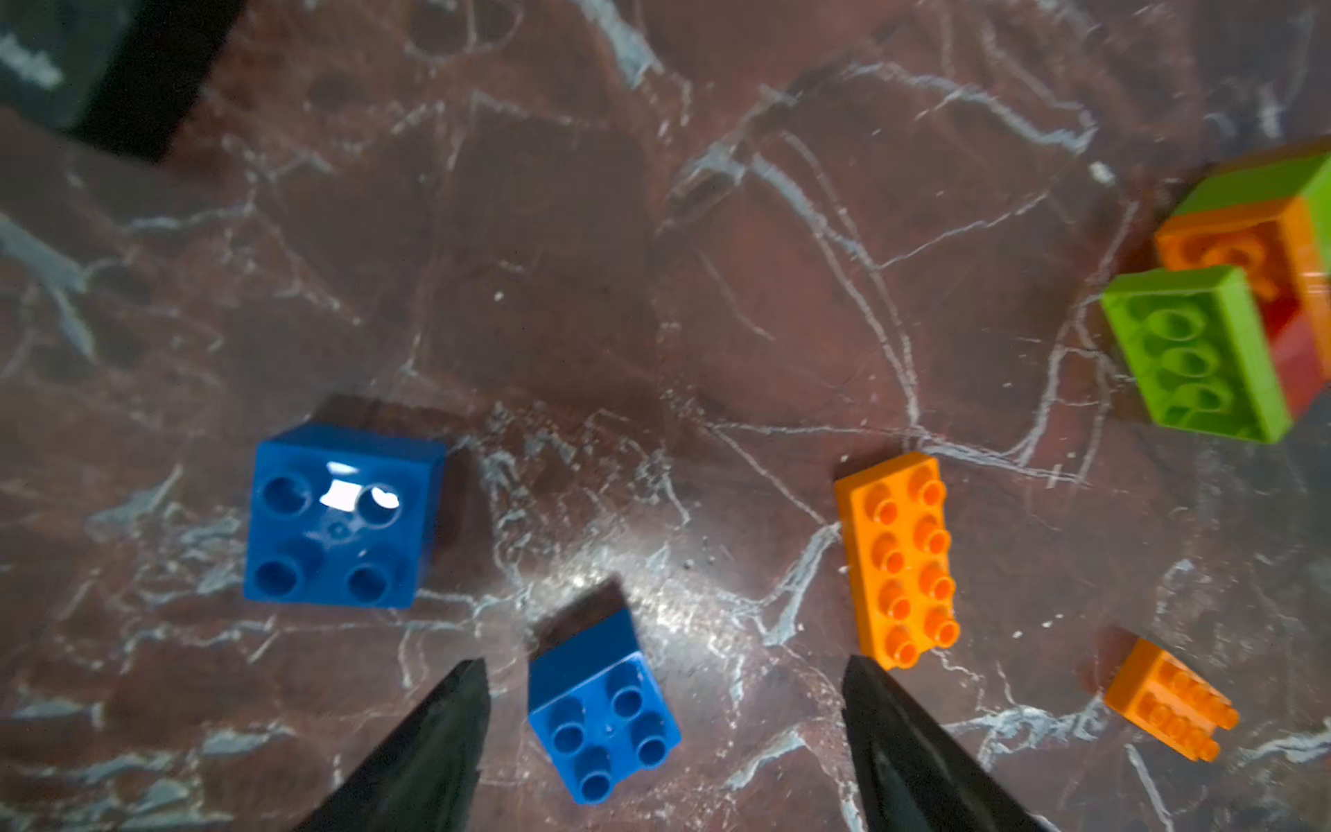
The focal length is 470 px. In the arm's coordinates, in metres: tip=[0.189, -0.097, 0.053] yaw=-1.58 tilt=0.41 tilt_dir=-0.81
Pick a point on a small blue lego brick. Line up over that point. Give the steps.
Small blue lego brick: pixel (603, 721)
Spot straight below the gripper: (619, 572)
Error right in the image ~ -0.009 m
Error up in the image ~ -0.029 m
Image right, in the arm's axes = (cos(yaw), sin(yaw)) = (cos(-1.58), sin(-1.58)) = (-0.009, -1.000)
Image up, in the arm's axes = (-sin(yaw), cos(yaw)) = (1.000, -0.009)
Move = error right * image right + error up * image up = -0.009 * (-0.009, -1.000) + (-0.029) * (1.000, -0.009) = (-0.029, 0.009) m
Goal = tip + move = (0.189, -0.097) + (-0.029, 0.009) = (0.160, -0.088) m
Distance to move = sqrt((-0.029)**2 + 0.009**2) = 0.030 m
Lined up before moving (within 0.02 m)? 0.030 >= 0.02, so no
